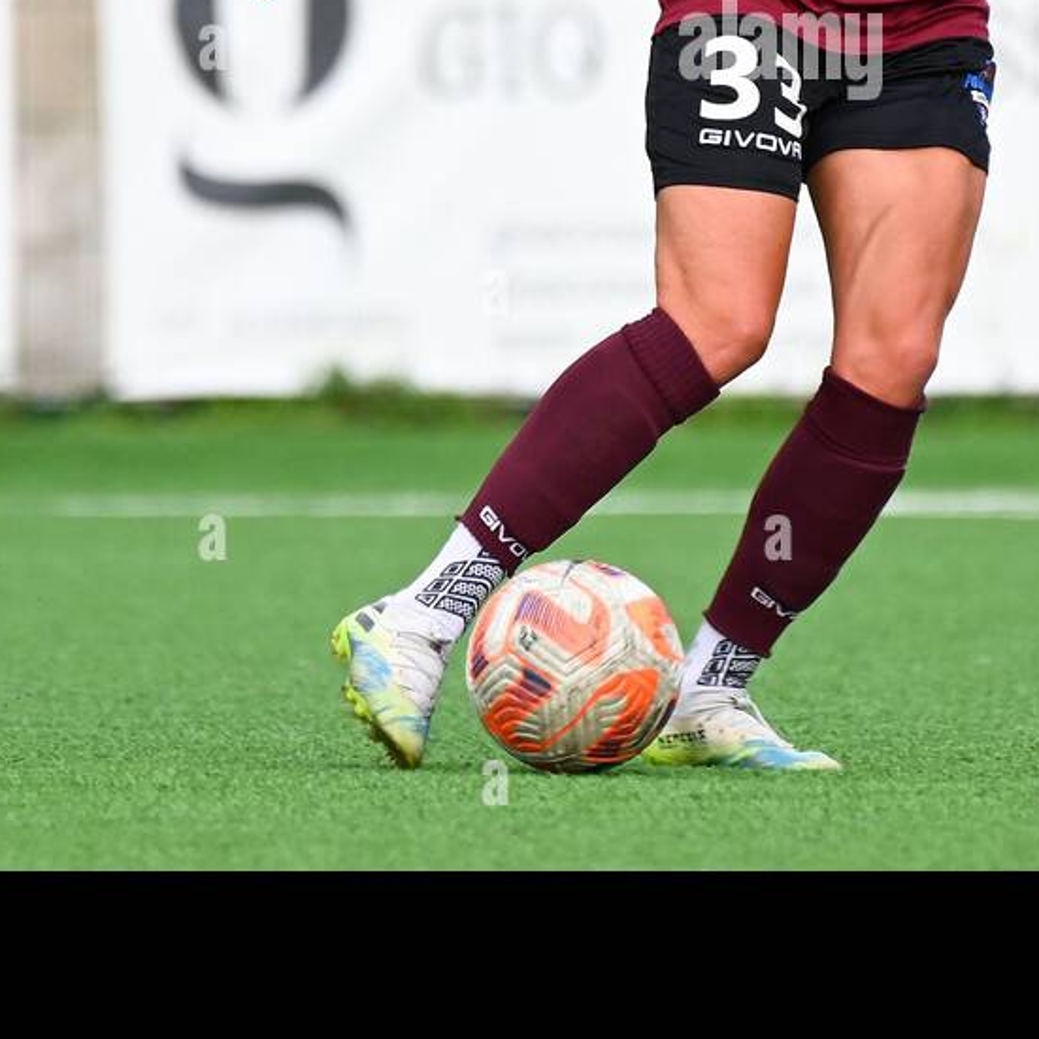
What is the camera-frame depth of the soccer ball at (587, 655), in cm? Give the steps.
Edge pixels: (464, 667), (683, 667)
Real size across the line of sight ≈ 30.7 cm
Apparent size = 683 − 464 = 219 px
Focal length ≈ 3880 px
Distance = focal length × real size ÷ apparent size = 3880 × 30.7 ÷ 219 = 543.9 cm
